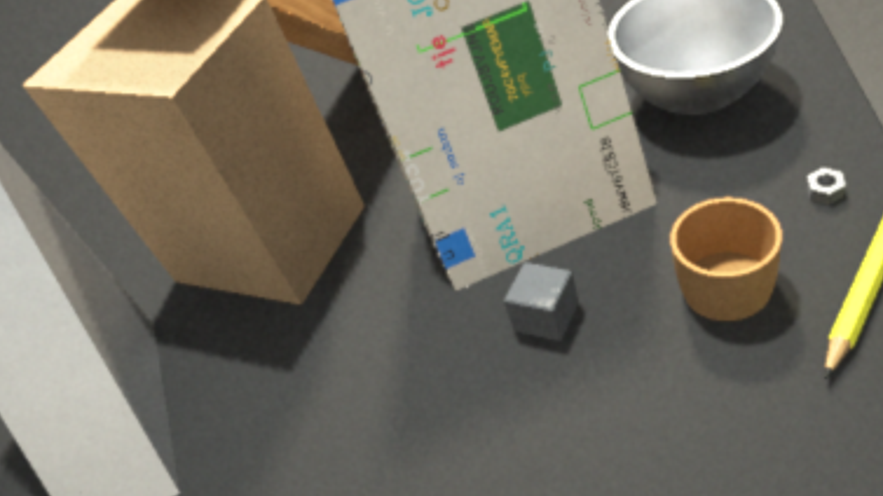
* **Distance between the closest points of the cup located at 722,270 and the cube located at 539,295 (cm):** 4.7
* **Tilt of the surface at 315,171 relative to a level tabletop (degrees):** 90
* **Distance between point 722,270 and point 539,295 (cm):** 9.1
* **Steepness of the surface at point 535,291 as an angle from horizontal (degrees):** 1
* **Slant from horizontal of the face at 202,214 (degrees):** 90
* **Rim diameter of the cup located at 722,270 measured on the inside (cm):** 4.4
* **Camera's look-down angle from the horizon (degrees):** 43
